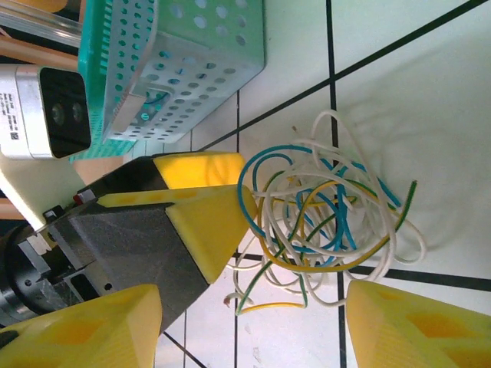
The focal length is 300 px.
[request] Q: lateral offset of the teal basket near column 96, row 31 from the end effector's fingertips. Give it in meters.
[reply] 0.178 meters left.
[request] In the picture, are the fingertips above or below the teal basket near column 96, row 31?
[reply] Below.
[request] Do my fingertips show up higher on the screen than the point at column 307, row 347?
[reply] Yes.
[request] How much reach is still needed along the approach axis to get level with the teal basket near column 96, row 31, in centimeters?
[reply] Roughly 32.7 centimeters.
